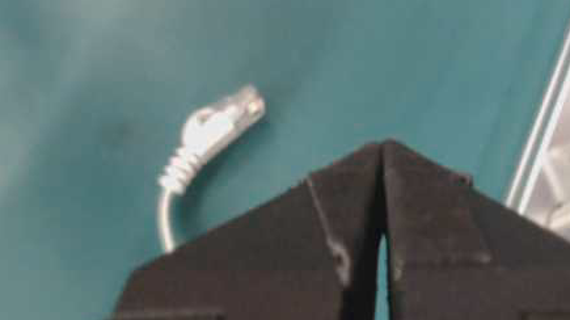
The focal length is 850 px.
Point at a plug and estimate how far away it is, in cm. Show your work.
Location: (219, 123)
Edges: (156, 220), (245, 86)
Apparent size = sqrt((245 - 156)**2 + (220 - 86)**2) = 161 px
Physical size ~ 4.9 cm
Distance from the camera = focal length * physical size / apparent size = 850 * 4.9 / 161 = 25.9 cm
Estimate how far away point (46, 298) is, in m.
0.246
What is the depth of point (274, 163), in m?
0.267
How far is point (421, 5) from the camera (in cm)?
29.0
